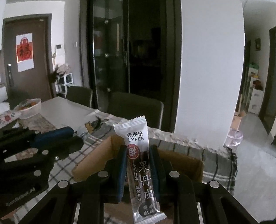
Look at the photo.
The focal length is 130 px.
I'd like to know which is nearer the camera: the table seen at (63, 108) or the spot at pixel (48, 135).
The spot at pixel (48, 135)
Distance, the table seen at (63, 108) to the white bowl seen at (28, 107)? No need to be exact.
Approximately 297mm
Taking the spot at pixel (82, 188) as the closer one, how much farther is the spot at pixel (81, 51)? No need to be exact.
Approximately 1724mm
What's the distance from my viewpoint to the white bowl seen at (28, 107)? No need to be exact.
Approximately 747mm
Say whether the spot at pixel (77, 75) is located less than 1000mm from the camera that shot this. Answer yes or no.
No
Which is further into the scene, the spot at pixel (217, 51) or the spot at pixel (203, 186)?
The spot at pixel (217, 51)
